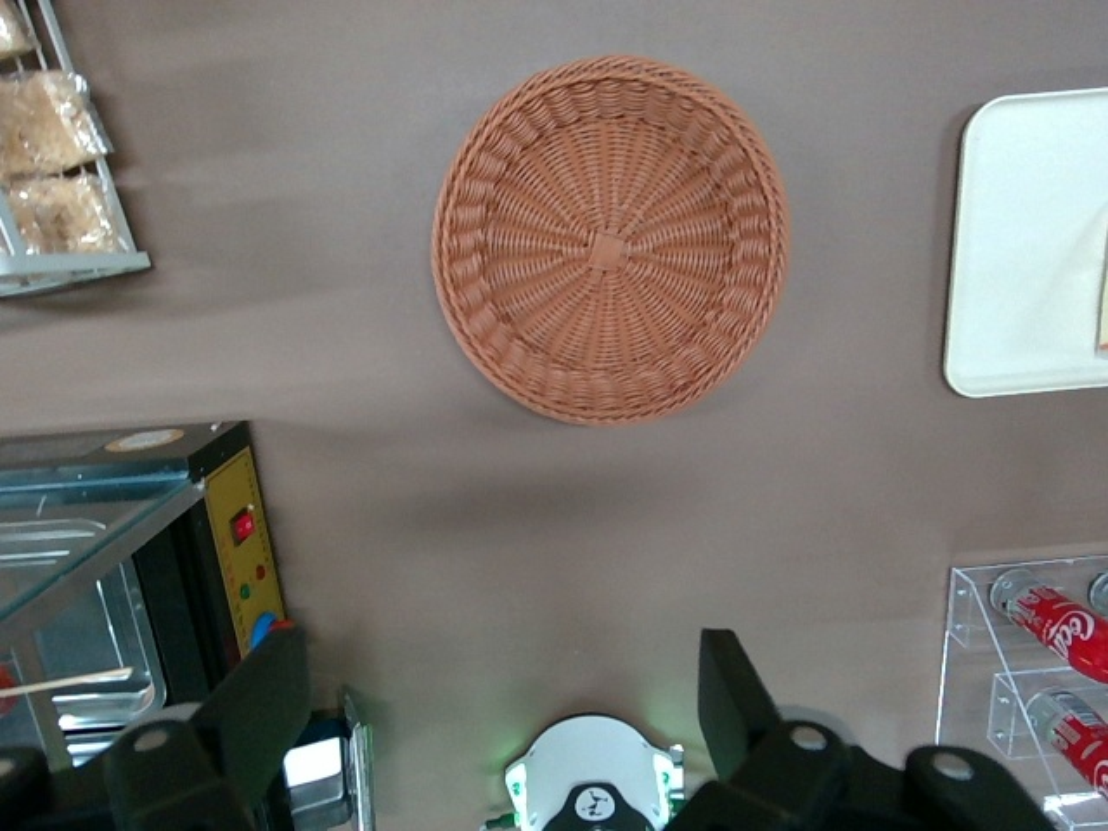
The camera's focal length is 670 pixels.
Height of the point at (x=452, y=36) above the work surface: 0.0 centimeters
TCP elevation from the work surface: 47.9 centimeters
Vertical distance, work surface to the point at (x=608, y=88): 4.7 centimeters
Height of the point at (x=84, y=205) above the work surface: 4.4 centimeters
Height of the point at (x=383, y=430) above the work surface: 0.0 centimeters
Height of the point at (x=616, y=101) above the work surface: 3.4 centimeters
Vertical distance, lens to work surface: 62.2 centimeters
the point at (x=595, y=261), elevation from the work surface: 1.6 centimeters
